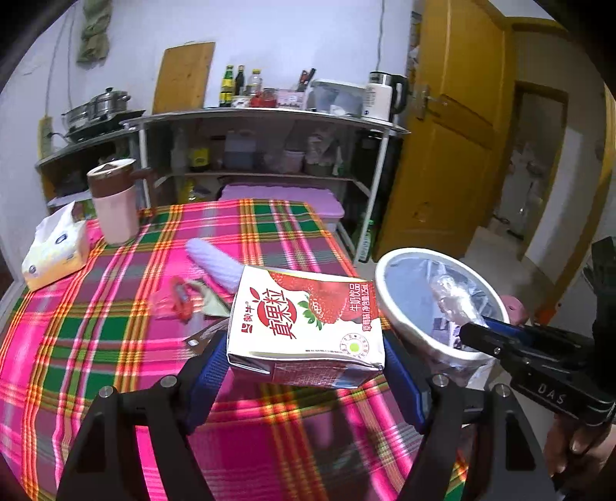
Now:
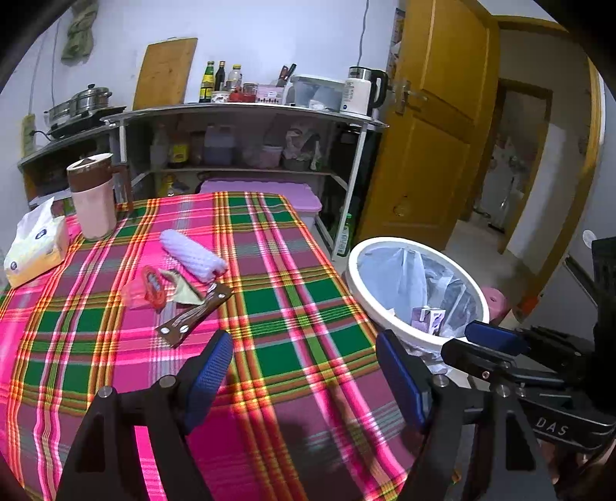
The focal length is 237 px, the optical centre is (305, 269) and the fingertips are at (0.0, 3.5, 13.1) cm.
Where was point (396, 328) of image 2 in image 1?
[422, 342]
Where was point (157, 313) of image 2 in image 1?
[183, 324]
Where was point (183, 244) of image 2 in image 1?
[210, 254]
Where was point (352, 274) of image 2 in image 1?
[379, 286]
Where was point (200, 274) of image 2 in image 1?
[228, 285]
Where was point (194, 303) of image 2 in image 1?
[223, 315]
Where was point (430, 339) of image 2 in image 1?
[454, 352]
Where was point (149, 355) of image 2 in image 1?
[176, 367]
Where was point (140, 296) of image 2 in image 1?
[166, 306]
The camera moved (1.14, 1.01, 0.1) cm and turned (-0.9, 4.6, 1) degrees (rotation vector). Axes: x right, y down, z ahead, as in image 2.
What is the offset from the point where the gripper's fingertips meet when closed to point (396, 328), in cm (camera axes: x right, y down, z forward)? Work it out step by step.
Match in image 1: (422, 342)
Lens distortion: too large to triangulate
Estimated depth ≈ 24.2 cm
Right of the camera ≈ 10.0 cm
Down from the camera ≈ 6.5 cm
From the fingertips = (right, down, depth) - fingertips = (10.0, 6.5, 24.2) - (0.0, 3.5, 13.1) = (10.0, 3.0, 11.1) cm
Between the fingers? no
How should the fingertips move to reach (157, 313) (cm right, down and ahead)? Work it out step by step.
Match in image 1: (183, 324)
Lens distortion: too large to triangulate
Estimated depth ≈ 21.2 cm
Right of the camera ≈ -15.7 cm
Down from the camera ≈ 4.7 cm
From the fingertips = (right, down, depth) - fingertips = (-15.7, 4.7, 21.2) - (0.0, 3.5, 13.1) = (-15.7, 1.2, 8.1) cm
Between the fingers? no
